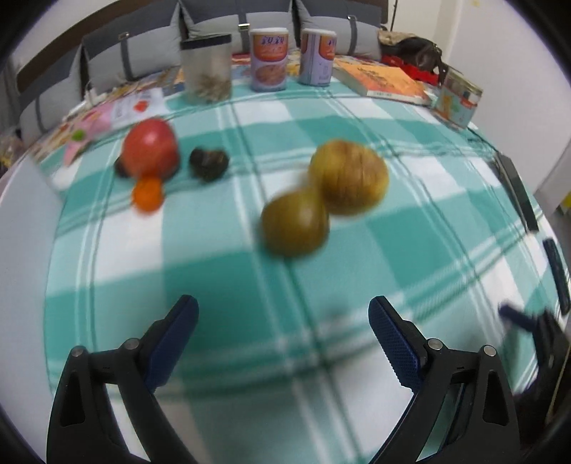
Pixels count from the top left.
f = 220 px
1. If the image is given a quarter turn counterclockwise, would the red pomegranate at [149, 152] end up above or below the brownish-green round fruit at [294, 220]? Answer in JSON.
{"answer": "below"}
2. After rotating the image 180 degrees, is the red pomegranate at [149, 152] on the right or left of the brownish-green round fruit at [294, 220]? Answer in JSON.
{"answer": "right"}
